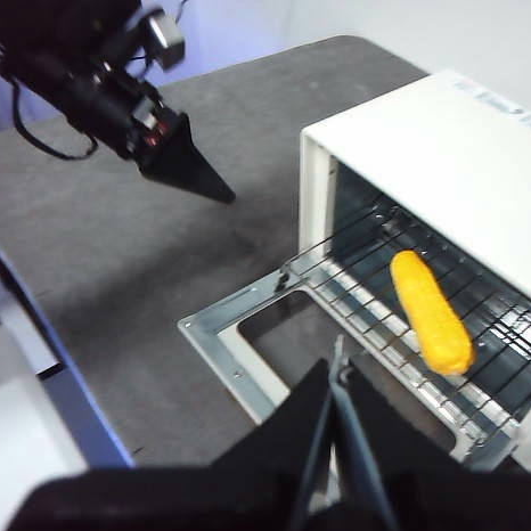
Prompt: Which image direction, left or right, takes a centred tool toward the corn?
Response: Right

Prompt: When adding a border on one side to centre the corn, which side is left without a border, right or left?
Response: Left

